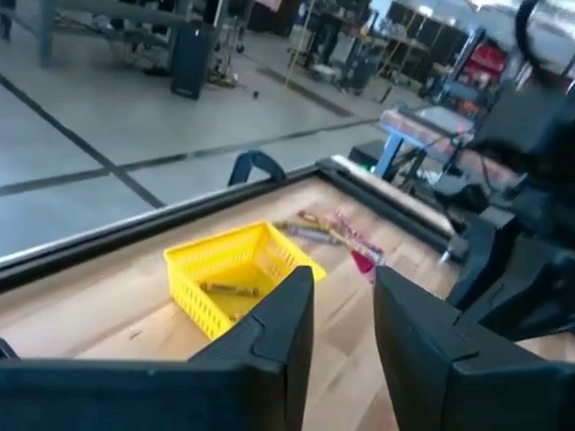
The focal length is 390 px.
### How far into the scene is the spot at pixel 250,89, counting from the camera, in feet?
Roughly 14.9 ft.

### Which is nearer in depth, the spot at pixel 110,26 or the spot at pixel 135,132?
The spot at pixel 135,132 is closest.

### How far away from the viewer does the spot at pixel 164,268 sit, in feet?
1.5 ft.

### Estimate how far from the lens the spot at pixel 47,79 is. Measure in feet.
About 9.6 ft.

### How much distance separates the camera from the spot at pixel 459,117, in feet?
That's 7.4 ft.

### What's the z-distance of the spot at pixel 97,269 from the camera, in feet?
Roughly 1.4 ft.

